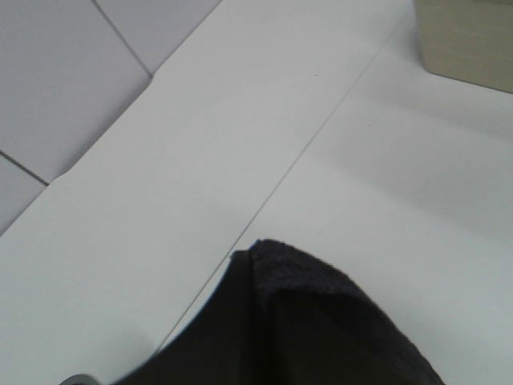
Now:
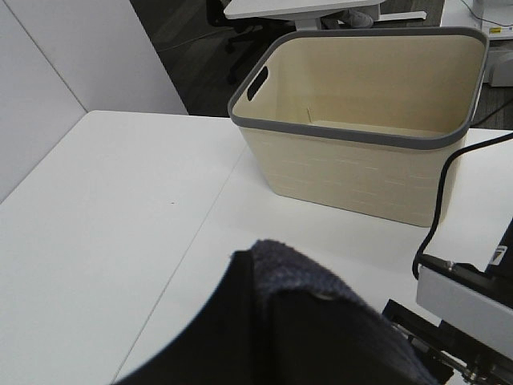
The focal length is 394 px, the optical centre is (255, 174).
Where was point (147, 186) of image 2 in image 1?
[291, 58]
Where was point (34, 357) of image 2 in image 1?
[195, 187]
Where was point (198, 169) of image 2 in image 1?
[345, 45]
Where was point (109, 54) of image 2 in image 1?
out of view
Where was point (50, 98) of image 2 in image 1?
out of view
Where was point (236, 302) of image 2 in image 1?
on the gripper
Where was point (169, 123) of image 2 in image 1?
out of view
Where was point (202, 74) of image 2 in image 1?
out of view
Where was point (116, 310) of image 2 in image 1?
[262, 160]
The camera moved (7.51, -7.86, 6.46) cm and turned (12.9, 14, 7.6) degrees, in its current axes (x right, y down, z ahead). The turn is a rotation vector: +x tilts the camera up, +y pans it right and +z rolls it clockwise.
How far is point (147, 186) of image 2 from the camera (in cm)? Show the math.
Same point in image 1: (291, 58)
Lens distortion: small
Without the rotation = (291, 58) rotated by (-12.9, -14, -7.6) degrees = (185, 152)
Disparity in x = 185 - 147 = 38 px
Pixels from centre = 185 - 255 = -70 px
Depth = (focal length · move right - pixels from centre · move ahead) / disparity = (394 · 7.51 - (-70) · 6.46) / 38 = (2958.94 - (-452.2)) / 38 = 3411.14 / 38 = 89.8 cm
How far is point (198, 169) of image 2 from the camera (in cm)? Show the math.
Same point in image 1: (345, 45)
Lens distortion: small
Without the rotation = (345, 45) rotated by (-12.9, -14, -7.6) degrees = (234, 136)
Disparity in x = 234 - 198 = 36 px
Pixels from centre = 234 - 255 = -21 px
Depth = (focal length · move right - pixels from centre · move ahead) / disparity = (394 · 7.51 - (-21) · 6.46) / 36 = (2958.94 - (-135.66)) / 36 = 3094.6 / 36 = 86.0 cm
